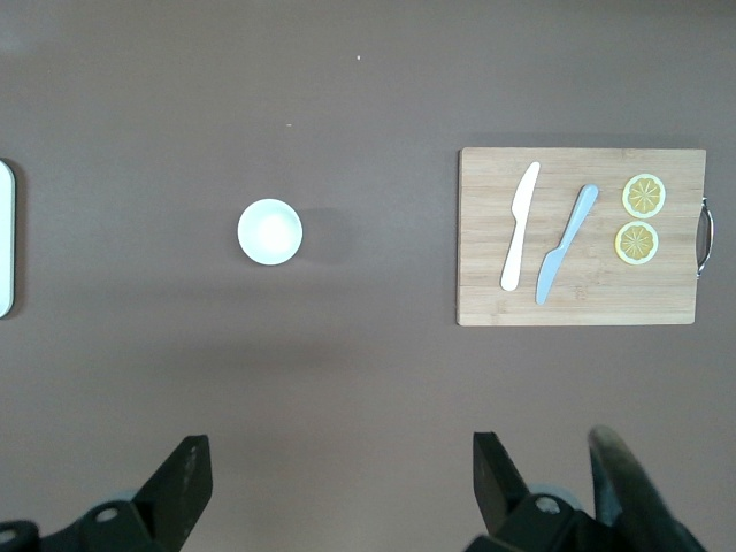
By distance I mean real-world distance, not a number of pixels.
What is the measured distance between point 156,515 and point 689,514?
0.795 meters

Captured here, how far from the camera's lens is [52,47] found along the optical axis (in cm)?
57.4

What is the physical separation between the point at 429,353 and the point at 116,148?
503mm

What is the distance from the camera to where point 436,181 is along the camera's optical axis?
1.953ft

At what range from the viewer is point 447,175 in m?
0.595

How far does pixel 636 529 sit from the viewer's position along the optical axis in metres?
0.092

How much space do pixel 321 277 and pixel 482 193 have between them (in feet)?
0.794

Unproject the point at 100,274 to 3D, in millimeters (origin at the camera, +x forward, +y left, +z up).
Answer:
(601, 368, 5)

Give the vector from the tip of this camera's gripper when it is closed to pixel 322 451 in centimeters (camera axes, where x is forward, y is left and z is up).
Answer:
(46.3, 5.7, -18.5)

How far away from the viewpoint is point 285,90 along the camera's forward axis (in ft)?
1.911

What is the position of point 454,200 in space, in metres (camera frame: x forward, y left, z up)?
(0.598, -0.113, 0.104)

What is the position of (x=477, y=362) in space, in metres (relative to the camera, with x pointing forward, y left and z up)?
(0.619, -0.149, -0.118)

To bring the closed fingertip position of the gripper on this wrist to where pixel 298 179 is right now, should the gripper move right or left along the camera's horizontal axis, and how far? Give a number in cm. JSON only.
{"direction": "left", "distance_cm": 8.6}

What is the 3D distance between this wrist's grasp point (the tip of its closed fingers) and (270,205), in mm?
406

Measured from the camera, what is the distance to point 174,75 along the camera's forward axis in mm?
579

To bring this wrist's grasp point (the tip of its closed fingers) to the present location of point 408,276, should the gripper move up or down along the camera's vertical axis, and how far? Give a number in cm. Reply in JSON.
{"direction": "up", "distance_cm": 6.1}

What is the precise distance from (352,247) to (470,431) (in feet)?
1.011

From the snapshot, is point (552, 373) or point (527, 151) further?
point (552, 373)

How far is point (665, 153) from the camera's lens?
1.928 feet

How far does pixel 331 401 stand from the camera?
2.036 ft

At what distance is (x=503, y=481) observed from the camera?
0.116 metres

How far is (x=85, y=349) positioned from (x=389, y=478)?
18.15 inches

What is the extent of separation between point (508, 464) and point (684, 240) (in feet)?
2.046
